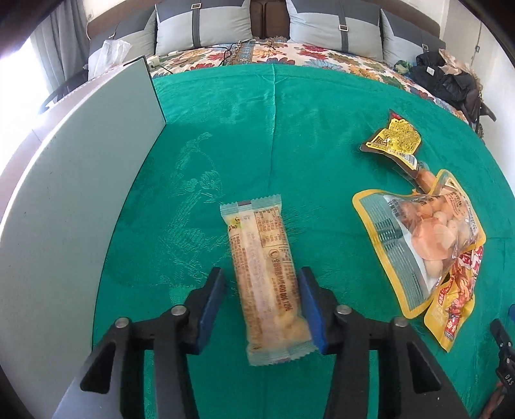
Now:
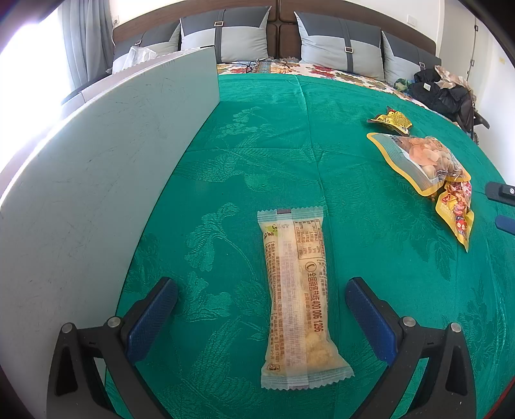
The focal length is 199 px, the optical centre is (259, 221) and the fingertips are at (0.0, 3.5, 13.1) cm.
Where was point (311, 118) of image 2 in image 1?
[277, 150]
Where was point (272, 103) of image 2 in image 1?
[229, 122]
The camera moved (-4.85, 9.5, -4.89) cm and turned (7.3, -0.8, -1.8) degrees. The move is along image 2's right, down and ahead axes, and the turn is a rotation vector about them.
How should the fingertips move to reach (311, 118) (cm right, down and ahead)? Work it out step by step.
In image 1: (277, 150)
Lens distortion: too large to triangulate
Depth by eye ≈ 23.3 cm
Right of the camera ≈ 6.9 cm
Down from the camera ≈ -13.7 cm
From the fingertips = (right, down, depth) - fingertips = (6.9, -13.7, 23.3) - (0.0, 3.5, 13.1) = (6.9, -17.2, 10.2) cm
Would closing now pinch that exact spot? no
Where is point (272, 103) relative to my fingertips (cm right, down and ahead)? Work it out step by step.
In image 1: (229, 122)
Lens distortion: too large to triangulate
Depth by eye ≈ 26.5 cm
Right of the camera ≈ 1.9 cm
Down from the camera ≈ -18.1 cm
From the fingertips = (right, down, depth) - fingertips = (1.9, -18.1, 26.5) - (0.0, 3.5, 13.1) = (1.9, -21.6, 13.4) cm
Would closing now pinch that exact spot? no
